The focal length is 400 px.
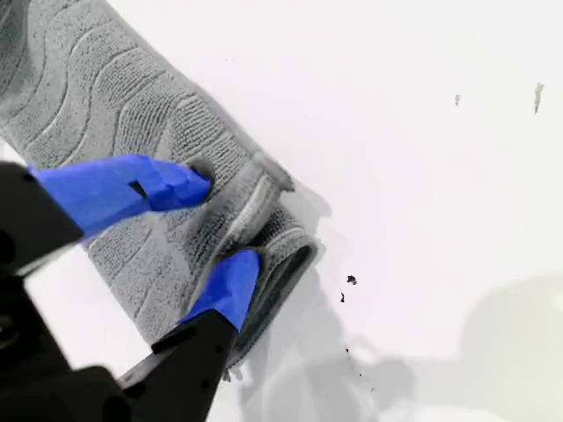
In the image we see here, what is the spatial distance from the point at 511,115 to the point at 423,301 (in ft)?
0.231

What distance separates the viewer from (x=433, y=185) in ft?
0.471

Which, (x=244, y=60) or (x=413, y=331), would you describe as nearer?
(x=413, y=331)

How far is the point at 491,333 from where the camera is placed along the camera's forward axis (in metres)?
0.134

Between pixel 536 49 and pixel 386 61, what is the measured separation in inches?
1.94

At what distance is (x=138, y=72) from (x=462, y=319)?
0.160 meters

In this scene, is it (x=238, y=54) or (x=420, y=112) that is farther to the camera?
(x=238, y=54)

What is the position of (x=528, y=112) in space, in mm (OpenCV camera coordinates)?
(80, -32, 130)

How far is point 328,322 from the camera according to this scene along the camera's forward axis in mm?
165

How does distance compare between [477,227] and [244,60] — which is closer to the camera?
[477,227]

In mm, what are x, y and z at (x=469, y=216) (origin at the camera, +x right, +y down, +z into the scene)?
(64, 2, 138)

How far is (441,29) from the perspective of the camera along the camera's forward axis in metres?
0.145

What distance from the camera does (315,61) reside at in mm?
170

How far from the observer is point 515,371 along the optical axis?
13.0cm

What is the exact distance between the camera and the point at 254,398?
7.28 inches

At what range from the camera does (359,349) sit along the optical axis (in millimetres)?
158

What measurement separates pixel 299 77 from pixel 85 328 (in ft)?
0.676

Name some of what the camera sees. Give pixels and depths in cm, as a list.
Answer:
- towel (106, 88): 17.5 cm
